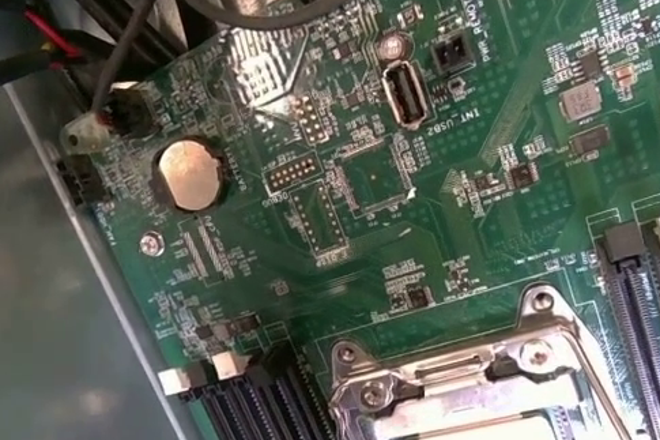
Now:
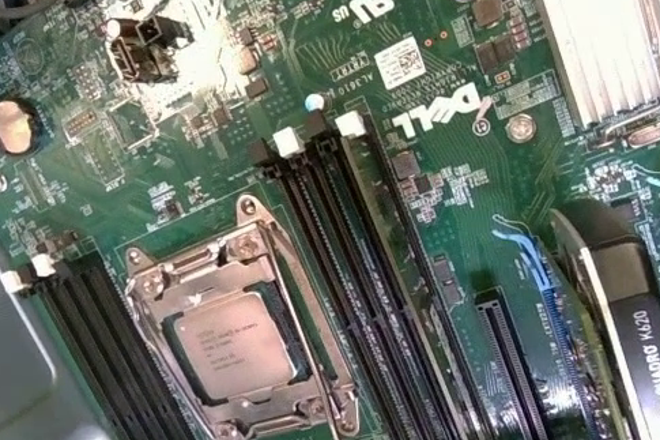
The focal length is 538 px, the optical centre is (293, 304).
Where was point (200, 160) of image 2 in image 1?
[475, 233]
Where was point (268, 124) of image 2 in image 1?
[599, 193]
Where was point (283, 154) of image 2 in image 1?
out of view
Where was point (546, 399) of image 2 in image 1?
out of view
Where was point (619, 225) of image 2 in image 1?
out of view
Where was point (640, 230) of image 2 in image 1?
out of view
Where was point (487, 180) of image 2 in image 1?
out of view
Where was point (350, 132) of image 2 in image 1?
out of view
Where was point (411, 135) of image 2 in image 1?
out of view
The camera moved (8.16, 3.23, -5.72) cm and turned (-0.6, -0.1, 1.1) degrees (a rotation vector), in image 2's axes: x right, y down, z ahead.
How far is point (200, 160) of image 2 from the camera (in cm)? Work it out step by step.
In image 1: (475, 233)
Lens distortion: small
With the camera's turn undone = (475, 233) rotated by (0.6, 0.1, -1.1) degrees = (475, 224)
Disparity in x = 475 - 200 = 275 px
Pixels from centre = 475 - 293 = 182 px
Depth = (focal length · move right - pixels from centre · move ahead) / disparity = (538 · 8.16 - 182 · (-5.72)) / 275 = (4390.08 - (-1041.04)) / 275 = 5431.12 / 275 = 19.7 cm
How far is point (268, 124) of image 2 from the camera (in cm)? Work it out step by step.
In image 1: (599, 193)
Lens distortion: small
With the camera's turn undone = (599, 193) rotated by (0.6, 0.1, -1.1) degrees = (599, 181)
Disparity in x = 599 - 268 = 331 px
Pixels from centre = 599 - 293 = 306 px
Depth = (focal length · move right - pixels from centre · move ahead) / disparity = (538 · 8.16 - 306 · (-5.72)) / 331 = (4390.08 - (-1750.32)) / 331 = 6140.4 / 331 = 18.6 cm
